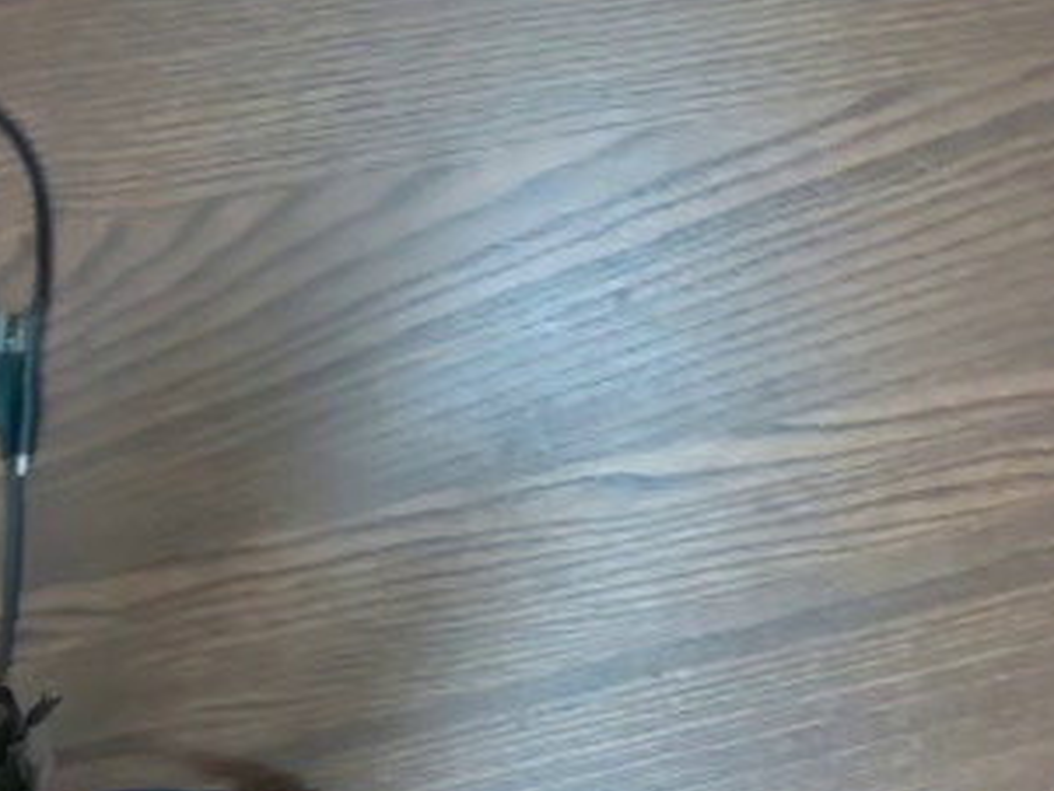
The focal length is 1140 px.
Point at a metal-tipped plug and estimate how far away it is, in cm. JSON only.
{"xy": [8, 330], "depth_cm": 39.0}
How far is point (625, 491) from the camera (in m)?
0.425
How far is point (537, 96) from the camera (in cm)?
42.9
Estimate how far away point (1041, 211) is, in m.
0.462
